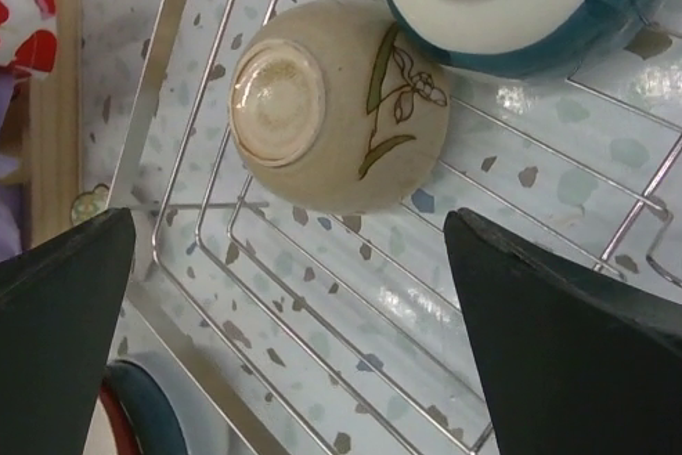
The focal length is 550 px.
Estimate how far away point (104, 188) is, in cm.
45.4
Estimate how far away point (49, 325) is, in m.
0.101
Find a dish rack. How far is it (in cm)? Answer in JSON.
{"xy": [323, 321], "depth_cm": 35.0}
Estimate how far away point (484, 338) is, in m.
0.120
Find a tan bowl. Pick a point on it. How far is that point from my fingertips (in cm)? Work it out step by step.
Where the fingertips would meet: pixel (286, 223), depth ~ 14.9 cm
Tan bowl: pixel (341, 111), depth ~ 23.4 cm
Ahead = object depth - fingertip depth = 23.4 - 14.9 = 8.5 cm
Right of the fingertips ~ 2.3 cm
Down from the fingertips ~ -3.8 cm
Distance = sqrt(ahead**2 + right**2 + down**2) = sqrt(8.5**2 + 2.3**2 + (-3.8)**2) = 9.6 cm
